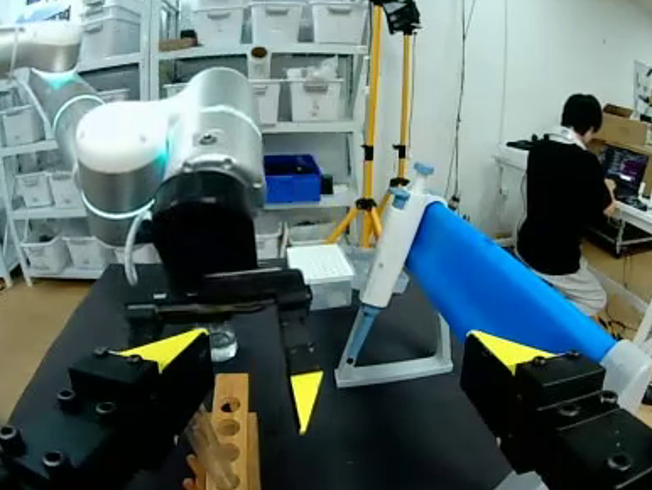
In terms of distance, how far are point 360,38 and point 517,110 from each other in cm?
161.4

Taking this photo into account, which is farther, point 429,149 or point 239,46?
point 429,149

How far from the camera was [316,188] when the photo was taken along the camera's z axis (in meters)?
1.855

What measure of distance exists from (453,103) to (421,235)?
2432 millimetres

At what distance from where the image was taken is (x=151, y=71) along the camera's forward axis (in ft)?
5.004

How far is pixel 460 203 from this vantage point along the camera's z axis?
2.699 m

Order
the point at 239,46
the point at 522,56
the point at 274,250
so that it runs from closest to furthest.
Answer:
the point at 239,46 < the point at 274,250 < the point at 522,56

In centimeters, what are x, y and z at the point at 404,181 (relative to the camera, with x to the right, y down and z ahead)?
(46.4, -37.1, 204.7)

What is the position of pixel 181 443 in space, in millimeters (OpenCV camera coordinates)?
(-172, 240, 352)

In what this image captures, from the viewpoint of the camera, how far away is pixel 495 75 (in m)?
2.314

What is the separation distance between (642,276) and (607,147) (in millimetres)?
1294

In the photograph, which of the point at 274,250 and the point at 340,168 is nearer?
the point at 274,250

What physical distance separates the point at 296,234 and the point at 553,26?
278.5cm

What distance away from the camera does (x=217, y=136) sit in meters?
0.286

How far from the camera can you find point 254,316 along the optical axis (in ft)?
1.969

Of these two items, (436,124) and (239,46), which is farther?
(436,124)

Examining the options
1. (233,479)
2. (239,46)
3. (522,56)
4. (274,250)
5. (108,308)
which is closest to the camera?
(233,479)

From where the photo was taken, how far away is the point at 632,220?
1197 mm

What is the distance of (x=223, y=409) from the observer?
0.318 metres

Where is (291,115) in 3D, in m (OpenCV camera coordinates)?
(-0.186, -0.673, 1.773)

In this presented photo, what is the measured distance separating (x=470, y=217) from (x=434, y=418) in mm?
2633

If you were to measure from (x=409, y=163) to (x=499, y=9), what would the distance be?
4.882 ft

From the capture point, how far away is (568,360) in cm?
6.3
